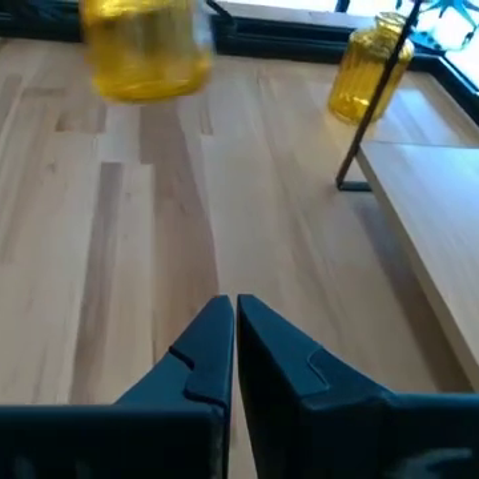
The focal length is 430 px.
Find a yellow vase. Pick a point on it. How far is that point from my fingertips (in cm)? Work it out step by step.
Where the fingertips would meet: pixel (235, 313), depth ≈ 10.9 cm
Yellow vase: pixel (148, 35), depth ≈ 21.3 cm
Forward = object depth - fingertip depth = 21.3 - 10.9 = 10.4 cm
Right of the fingertips ≈ -3.3 cm
Down from the fingertips ≈ -12.0 cm
Straight-line distance = √(forward² + right² + down²) = √(10.4² + (-3.3)² + (-12.0)²) = 16.2 cm
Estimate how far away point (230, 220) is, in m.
0.333
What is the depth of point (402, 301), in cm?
29.7
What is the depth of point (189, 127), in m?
0.413
